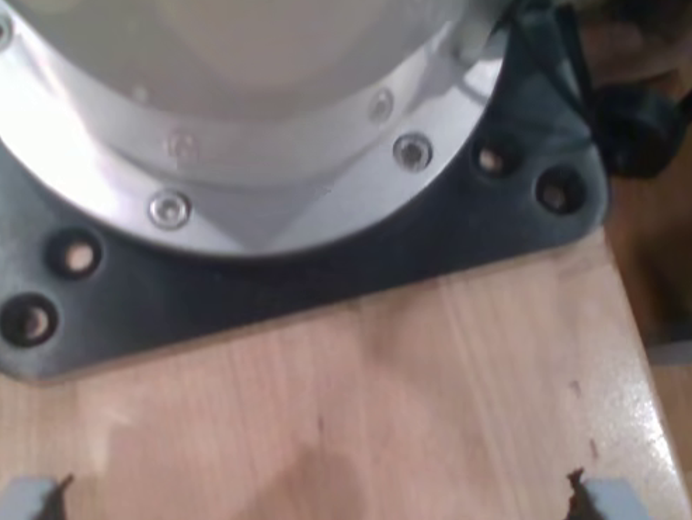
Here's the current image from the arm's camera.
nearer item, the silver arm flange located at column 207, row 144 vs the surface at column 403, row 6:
surface at column 403, row 6
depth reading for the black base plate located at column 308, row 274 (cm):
19.4
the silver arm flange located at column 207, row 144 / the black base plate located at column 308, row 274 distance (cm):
4.1
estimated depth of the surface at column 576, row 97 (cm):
20.0
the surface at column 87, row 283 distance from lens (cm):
18.8
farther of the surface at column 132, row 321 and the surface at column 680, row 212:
surface at column 680, row 212
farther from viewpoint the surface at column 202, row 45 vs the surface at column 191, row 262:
surface at column 191, row 262
